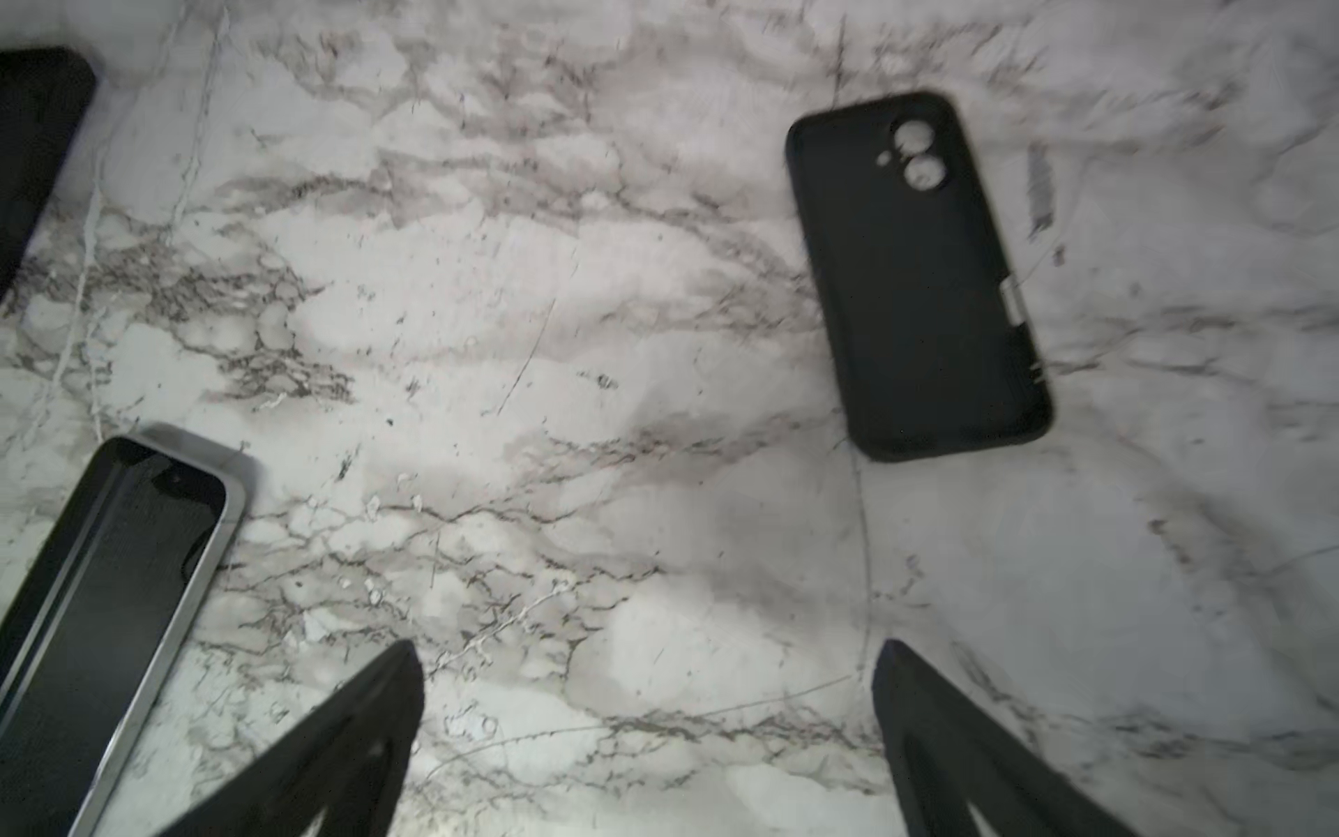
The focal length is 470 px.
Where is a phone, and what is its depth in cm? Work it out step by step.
Position in the image: (941, 381)
Opposite edges: (878, 100), (957, 451)
Span in pixels = √((957 - 878)² + (451 - 100)²) = 360 px
True span ≈ 15.3 cm
Depth = focal length · true span / span in pixels = 470 · 15.3 / 360 = 20.0 cm
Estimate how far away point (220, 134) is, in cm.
24.9
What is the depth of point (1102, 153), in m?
0.21
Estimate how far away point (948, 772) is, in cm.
7.4
